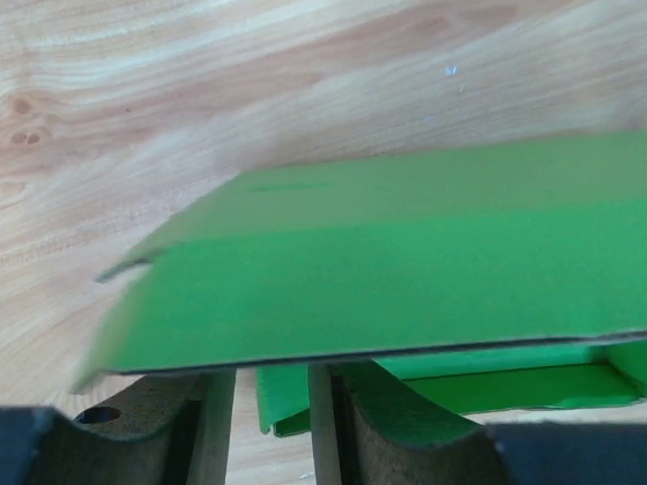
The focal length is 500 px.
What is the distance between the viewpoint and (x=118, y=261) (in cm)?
17.4

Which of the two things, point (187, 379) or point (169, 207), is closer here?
point (187, 379)

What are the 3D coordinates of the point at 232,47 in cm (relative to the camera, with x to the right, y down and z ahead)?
(-3.0, -6.4, 16.4)

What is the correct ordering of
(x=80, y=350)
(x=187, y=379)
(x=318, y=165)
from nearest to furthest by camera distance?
(x=187, y=379)
(x=318, y=165)
(x=80, y=350)

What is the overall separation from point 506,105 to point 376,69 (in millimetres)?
44

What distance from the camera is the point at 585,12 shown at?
166mm

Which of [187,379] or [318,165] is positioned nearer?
[187,379]

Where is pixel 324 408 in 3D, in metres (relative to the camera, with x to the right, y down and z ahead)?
(0.000, 0.034, 0.101)

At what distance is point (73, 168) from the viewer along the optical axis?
16.8 centimetres

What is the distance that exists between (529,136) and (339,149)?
63 mm

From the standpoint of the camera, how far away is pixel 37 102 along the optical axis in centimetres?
16.4

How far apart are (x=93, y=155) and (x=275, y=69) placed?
0.228 ft

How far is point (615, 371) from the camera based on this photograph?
0.177 m

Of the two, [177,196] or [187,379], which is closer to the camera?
[187,379]

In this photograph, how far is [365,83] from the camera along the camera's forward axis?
16.7 cm

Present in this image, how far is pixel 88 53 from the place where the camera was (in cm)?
16.2

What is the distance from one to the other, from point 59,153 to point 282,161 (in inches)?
3.08

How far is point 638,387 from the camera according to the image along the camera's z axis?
16.7cm

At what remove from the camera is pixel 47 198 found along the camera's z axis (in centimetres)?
17.0

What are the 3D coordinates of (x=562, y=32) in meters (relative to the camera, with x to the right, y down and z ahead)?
(0.075, -0.066, 0.167)

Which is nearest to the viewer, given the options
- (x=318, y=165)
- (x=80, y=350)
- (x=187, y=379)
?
(x=187, y=379)

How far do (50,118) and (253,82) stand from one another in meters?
0.072

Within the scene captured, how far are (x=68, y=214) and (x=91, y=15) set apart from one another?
6.7 cm
